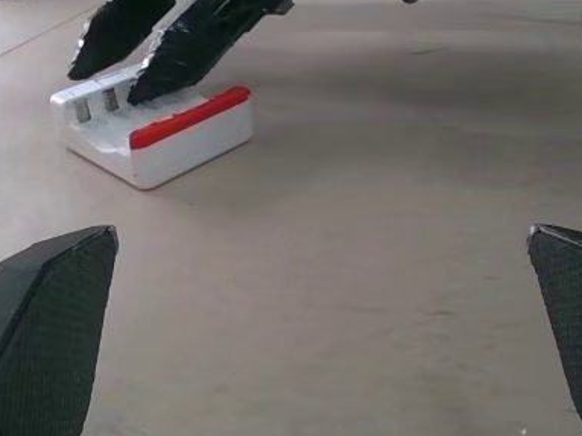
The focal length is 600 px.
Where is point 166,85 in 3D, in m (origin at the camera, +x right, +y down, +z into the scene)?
(-0.059, -0.063, 0.282)

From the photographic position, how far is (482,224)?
0.704 feet

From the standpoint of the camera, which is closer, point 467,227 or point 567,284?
point 567,284

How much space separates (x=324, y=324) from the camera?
0.178 meters

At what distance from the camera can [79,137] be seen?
26.9 cm

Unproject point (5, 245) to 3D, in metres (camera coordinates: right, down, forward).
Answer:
(-0.109, 0.010, 0.222)

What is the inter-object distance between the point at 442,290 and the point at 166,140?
5.00 inches

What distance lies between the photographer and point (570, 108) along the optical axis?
0.288 m

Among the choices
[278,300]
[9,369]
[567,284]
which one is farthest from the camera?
[278,300]

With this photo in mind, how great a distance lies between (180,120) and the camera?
0.816 feet

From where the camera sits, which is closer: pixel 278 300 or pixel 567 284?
pixel 567 284

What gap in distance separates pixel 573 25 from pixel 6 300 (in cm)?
41.0

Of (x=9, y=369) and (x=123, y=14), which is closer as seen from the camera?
(x=9, y=369)

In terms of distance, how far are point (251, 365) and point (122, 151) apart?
127 millimetres

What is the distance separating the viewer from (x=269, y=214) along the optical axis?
0.229 metres

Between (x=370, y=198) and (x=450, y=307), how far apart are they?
6.4 centimetres

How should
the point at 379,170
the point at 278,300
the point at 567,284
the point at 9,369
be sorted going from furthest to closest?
the point at 379,170, the point at 278,300, the point at 567,284, the point at 9,369

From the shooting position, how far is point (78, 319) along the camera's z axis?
83 mm

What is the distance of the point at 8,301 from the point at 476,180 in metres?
0.202

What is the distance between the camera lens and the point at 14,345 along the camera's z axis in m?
0.064

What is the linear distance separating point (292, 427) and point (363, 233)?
0.276 feet

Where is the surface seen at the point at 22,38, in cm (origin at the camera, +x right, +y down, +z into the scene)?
(-21.5, -14.4, 46.3)

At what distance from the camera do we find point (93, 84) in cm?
28.0
